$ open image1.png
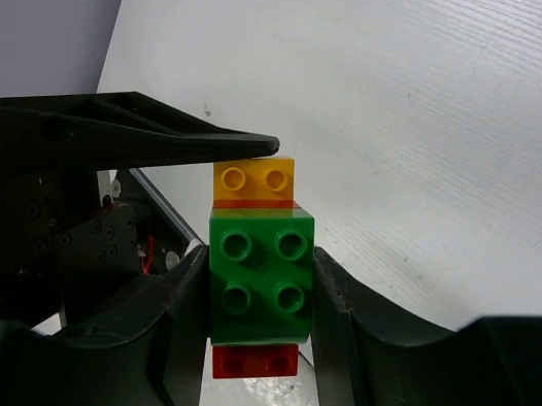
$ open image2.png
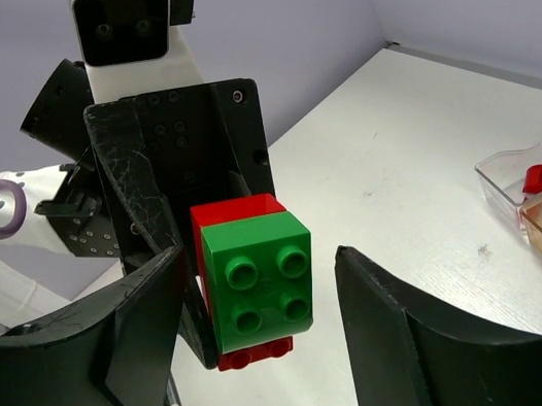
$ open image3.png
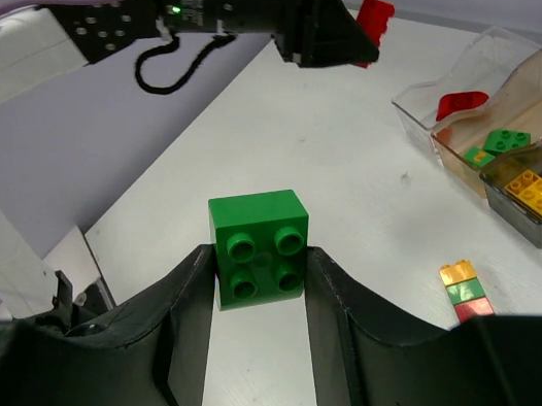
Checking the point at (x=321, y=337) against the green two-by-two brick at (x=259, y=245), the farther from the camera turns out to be the green two-by-two brick at (x=259, y=245).
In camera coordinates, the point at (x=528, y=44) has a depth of 48.9 cm.
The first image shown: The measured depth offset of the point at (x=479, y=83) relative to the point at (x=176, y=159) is 15.3 cm.
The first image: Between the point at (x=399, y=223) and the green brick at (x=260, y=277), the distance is 23.9 cm.
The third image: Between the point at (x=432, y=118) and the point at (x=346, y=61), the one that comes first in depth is the point at (x=346, y=61).
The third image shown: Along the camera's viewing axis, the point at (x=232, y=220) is 13.2 cm out.
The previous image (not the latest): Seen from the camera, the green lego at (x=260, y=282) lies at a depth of 12.5 cm.
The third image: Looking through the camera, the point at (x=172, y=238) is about 69.5 cm away.
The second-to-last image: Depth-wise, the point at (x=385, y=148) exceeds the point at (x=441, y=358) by 62.7 cm.
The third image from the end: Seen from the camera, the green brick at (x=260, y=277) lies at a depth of 12.7 cm.
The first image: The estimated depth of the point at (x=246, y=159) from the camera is 15.4 cm.
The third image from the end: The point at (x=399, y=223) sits 34.0 cm from the camera.
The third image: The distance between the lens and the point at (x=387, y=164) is 56.3 cm.
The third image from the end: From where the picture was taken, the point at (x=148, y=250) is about 56.0 cm away.
